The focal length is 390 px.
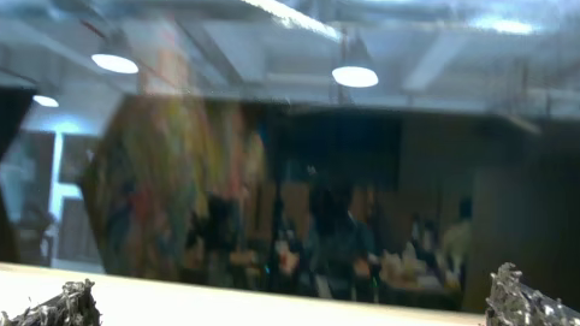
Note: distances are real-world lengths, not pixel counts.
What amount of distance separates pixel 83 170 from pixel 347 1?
842 millimetres

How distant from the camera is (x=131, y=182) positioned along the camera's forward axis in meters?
1.002

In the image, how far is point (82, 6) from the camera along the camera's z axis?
1.174m

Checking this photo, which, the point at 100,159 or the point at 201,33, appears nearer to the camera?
the point at 100,159

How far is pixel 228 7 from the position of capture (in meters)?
1.154

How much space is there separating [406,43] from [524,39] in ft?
0.922

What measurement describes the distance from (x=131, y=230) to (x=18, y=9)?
0.781 metres

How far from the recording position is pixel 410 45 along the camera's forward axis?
1031mm

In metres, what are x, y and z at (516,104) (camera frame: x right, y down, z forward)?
(0.535, -0.139, 0.924)

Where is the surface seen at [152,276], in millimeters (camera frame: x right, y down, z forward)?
(-339, 279, 947)

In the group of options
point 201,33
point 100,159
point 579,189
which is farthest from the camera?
point 201,33

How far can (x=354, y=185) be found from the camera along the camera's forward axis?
93.2cm

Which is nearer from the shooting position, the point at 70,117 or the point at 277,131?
the point at 277,131

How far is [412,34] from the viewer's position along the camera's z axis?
3.416 ft

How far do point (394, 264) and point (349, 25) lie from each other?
0.627m

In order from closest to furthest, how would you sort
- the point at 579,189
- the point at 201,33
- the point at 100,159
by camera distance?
the point at 579,189 → the point at 100,159 → the point at 201,33

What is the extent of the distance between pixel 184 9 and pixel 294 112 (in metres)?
0.487

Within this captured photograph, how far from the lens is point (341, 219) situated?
91.8 cm

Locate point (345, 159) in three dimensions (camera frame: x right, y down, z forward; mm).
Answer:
(136, -8, 951)

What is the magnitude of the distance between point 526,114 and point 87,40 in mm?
1190

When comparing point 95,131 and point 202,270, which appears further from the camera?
point 95,131

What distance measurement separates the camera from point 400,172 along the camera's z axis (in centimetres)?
92.4

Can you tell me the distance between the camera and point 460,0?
1021 mm
